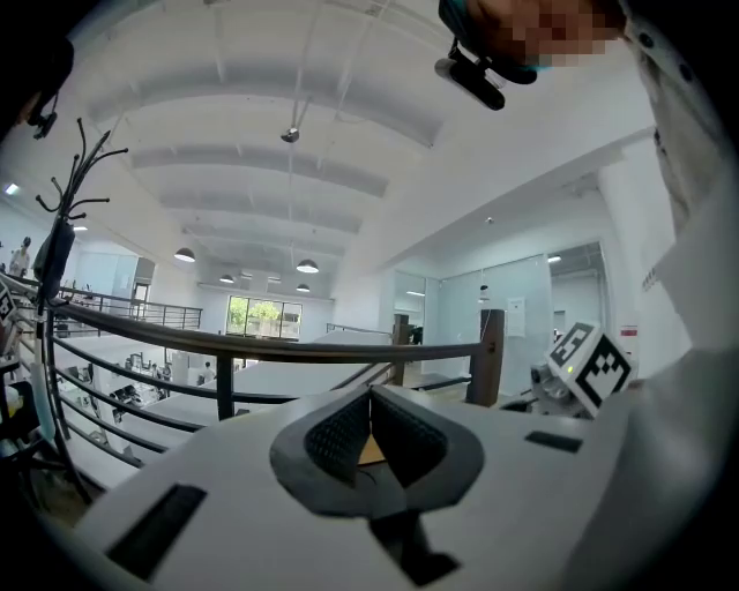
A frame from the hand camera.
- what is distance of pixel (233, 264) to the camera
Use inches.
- 219.7 inches
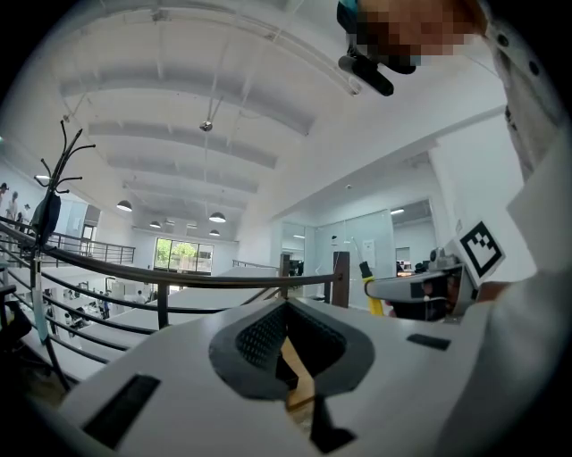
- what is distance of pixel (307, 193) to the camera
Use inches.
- 85.6 inches
